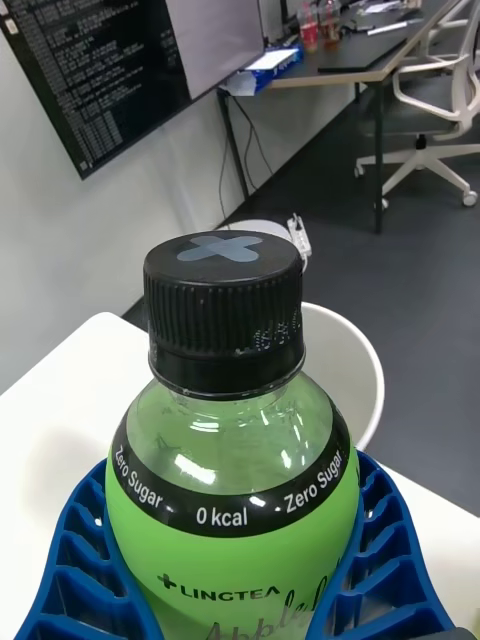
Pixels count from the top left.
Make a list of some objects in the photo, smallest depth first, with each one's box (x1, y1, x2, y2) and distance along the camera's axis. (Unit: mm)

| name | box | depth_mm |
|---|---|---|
| white trash bin | [302, 303, 385, 451] | 409 |
| black monitor screen | [0, 0, 263, 177] | 1218 |
| wooden desk | [218, 0, 459, 233] | 1628 |
| black desk mat | [317, 28, 408, 72] | 1628 |
| white office chair | [355, 0, 480, 206] | 1734 |
| white power strip | [287, 213, 312, 260] | 2106 |
| white trash bin | [220, 219, 292, 242] | 2203 |

